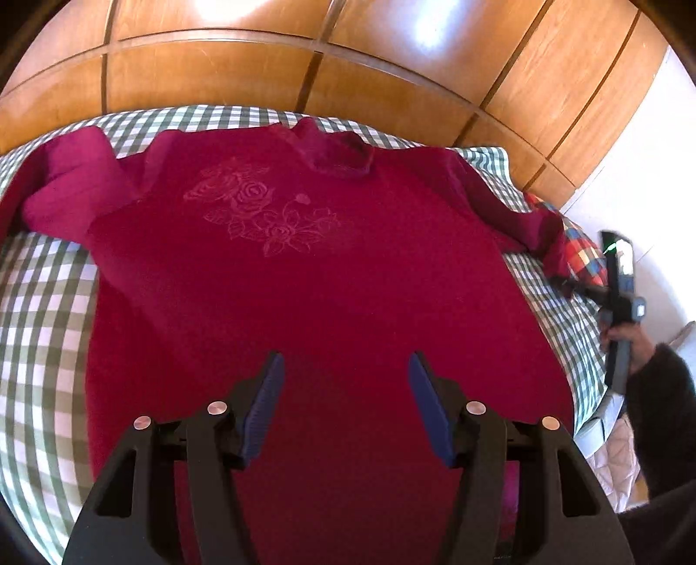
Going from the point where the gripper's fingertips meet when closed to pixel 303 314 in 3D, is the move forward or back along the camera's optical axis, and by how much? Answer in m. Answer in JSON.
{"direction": "forward", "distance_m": 0.035}

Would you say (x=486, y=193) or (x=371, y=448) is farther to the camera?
(x=486, y=193)

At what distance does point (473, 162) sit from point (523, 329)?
0.48 metres

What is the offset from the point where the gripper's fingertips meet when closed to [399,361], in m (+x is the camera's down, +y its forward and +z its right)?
(0.012, 0.040, 0.035)

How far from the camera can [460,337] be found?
0.669 ft

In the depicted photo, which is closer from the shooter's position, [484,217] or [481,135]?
[484,217]

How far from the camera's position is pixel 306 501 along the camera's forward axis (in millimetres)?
103

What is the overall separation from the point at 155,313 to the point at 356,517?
16.1cm

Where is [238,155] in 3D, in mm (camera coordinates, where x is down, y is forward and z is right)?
(-136, 229, -109)

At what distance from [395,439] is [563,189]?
1168mm

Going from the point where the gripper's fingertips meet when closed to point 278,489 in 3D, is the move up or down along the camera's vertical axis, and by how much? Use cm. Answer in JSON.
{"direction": "down", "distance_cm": 6.3}

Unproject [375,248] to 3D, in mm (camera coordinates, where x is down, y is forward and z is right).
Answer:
(-36, 223, 24)

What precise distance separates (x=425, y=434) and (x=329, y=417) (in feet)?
0.21

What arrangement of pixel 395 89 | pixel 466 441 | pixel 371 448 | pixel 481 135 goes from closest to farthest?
pixel 466 441 < pixel 371 448 < pixel 395 89 < pixel 481 135

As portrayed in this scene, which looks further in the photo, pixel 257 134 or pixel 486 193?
pixel 486 193

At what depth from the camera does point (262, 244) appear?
0.604ft

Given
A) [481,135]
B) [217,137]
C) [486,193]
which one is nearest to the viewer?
[217,137]

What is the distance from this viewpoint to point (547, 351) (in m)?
0.24

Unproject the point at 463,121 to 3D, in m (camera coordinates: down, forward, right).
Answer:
(-0.398, 0.491, 0.274)

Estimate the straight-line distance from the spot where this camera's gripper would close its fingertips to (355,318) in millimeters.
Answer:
51

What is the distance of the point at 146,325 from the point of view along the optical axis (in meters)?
0.12

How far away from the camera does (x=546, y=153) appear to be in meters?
0.60

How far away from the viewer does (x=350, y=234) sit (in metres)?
0.22

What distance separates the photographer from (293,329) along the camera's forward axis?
0.16 m

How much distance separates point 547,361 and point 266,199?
1.079 ft

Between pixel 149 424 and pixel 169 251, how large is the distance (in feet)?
0.43

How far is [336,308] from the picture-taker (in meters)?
0.18
